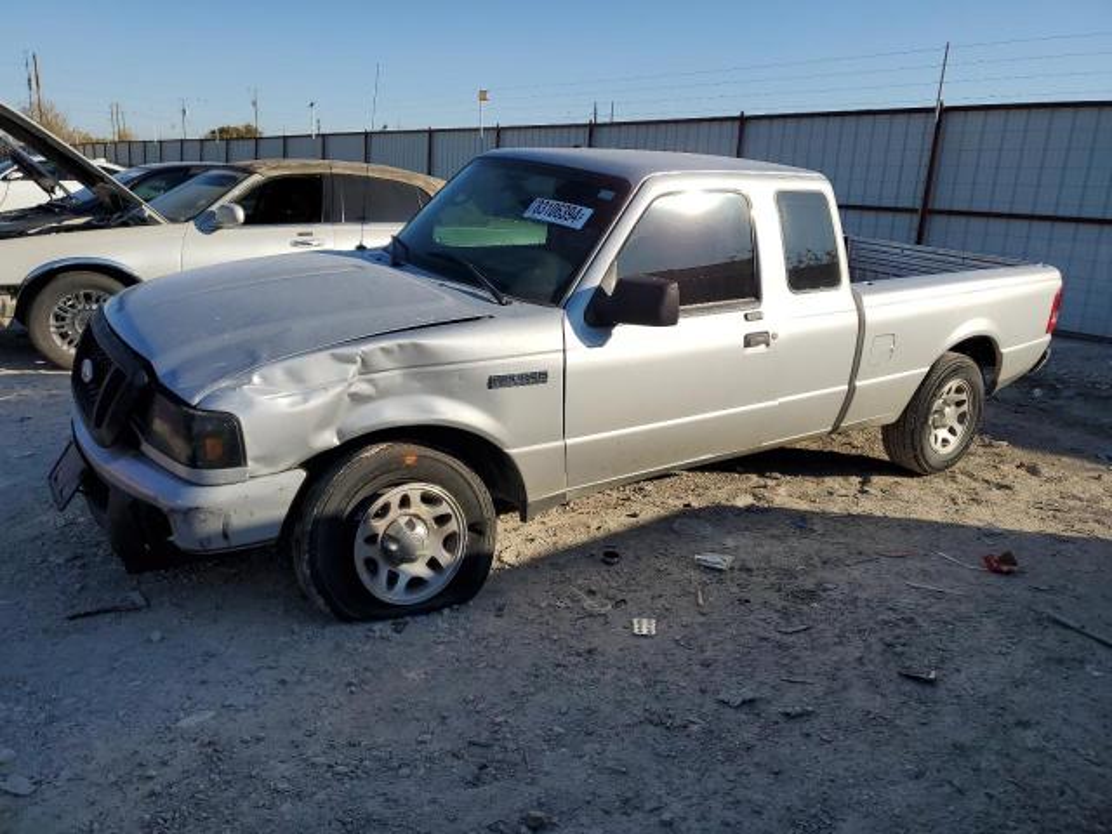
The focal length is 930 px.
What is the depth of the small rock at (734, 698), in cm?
336.3
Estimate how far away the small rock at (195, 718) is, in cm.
305.3
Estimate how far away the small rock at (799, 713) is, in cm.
329.7
